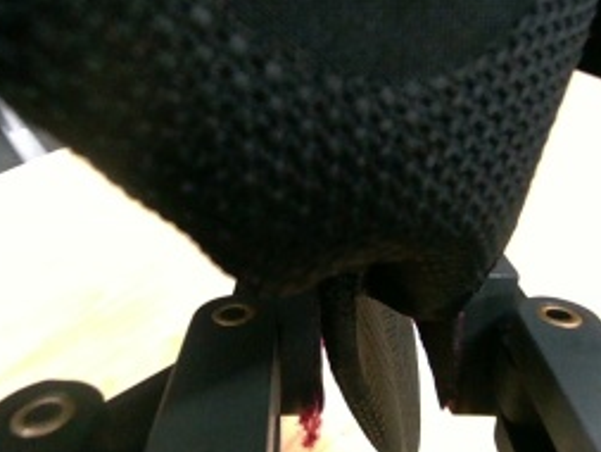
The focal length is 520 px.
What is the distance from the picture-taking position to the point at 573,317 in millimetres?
73

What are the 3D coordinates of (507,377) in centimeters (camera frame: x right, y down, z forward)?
(3.0, 2.2, 7.6)

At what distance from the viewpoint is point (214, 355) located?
0.066m

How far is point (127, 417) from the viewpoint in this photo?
2.59 inches

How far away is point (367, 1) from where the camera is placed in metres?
0.044

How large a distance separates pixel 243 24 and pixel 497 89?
26 millimetres

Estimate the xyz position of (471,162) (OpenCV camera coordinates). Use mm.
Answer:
(18, -7, 54)

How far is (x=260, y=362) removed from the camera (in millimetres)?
65

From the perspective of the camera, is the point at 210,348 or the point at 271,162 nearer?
the point at 271,162

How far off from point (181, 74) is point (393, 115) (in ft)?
0.065

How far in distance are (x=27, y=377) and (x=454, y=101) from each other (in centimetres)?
36.8

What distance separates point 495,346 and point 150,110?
6.2 cm

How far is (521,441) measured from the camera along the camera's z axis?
72mm

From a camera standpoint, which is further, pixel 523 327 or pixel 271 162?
pixel 523 327

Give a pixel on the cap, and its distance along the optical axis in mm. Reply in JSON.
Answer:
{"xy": [288, 98], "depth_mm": 44}

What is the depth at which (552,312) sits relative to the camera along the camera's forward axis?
75 mm

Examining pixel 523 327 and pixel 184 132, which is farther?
pixel 523 327

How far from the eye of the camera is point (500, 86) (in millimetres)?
51
